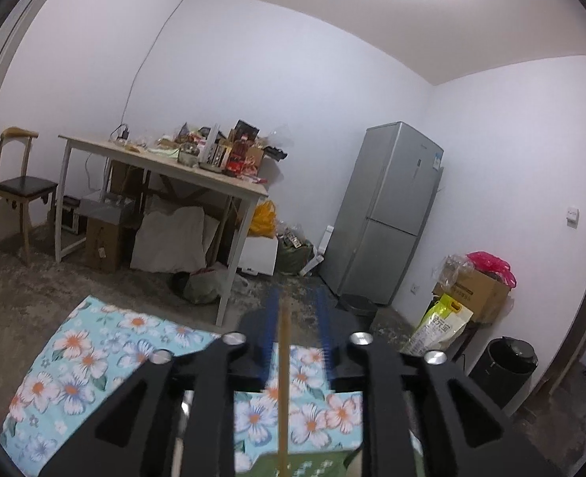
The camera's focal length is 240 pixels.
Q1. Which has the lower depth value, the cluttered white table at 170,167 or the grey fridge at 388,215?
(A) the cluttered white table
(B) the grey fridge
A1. (A)

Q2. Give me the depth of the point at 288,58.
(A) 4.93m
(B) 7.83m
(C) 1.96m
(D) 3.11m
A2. (C)

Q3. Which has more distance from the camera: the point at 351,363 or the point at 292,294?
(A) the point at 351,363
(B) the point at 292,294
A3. (B)

